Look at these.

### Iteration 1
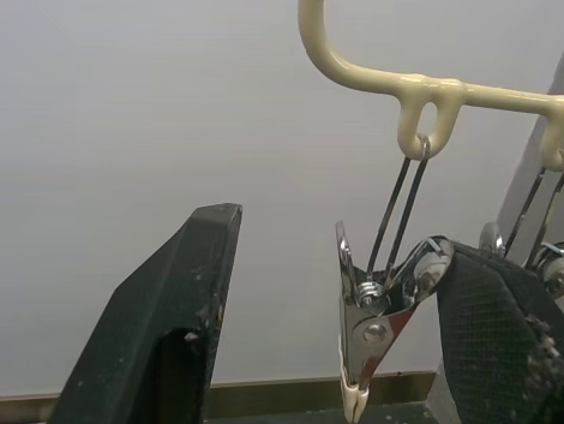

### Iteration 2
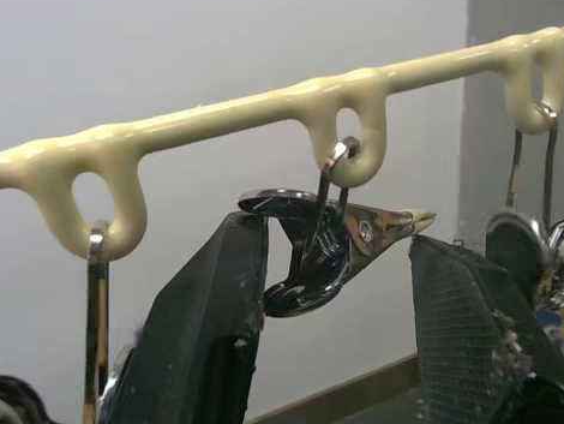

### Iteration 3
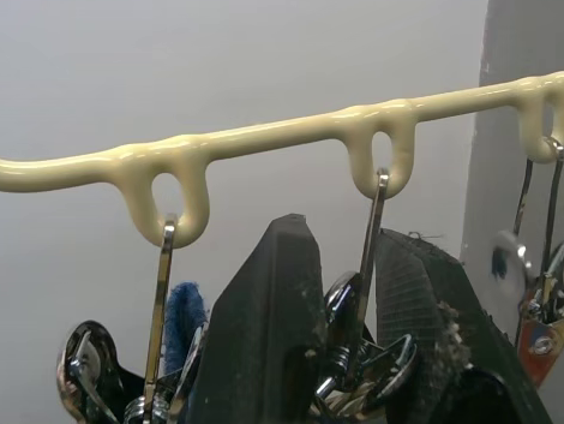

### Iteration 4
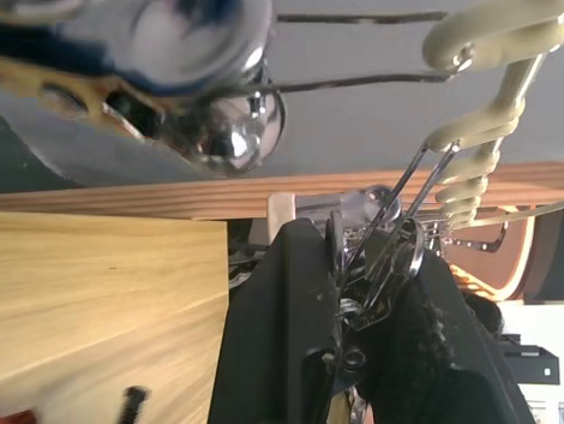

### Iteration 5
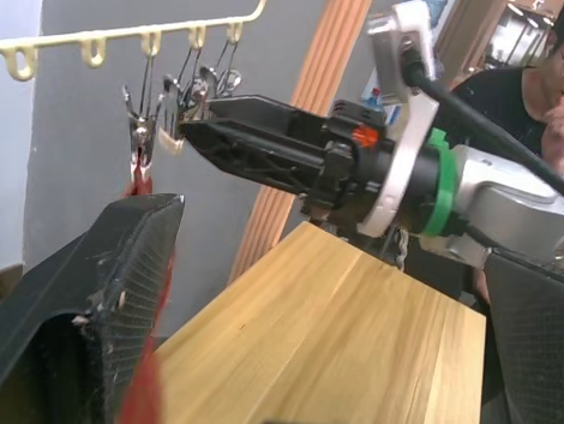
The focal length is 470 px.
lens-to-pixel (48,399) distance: 0.065 m
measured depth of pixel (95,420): 0.069 m
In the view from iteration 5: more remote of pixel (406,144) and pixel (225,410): pixel (225,410)
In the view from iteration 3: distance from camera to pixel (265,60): 0.745 m
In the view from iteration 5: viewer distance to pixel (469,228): 0.249 m
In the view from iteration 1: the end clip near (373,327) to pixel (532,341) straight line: 0.052 m
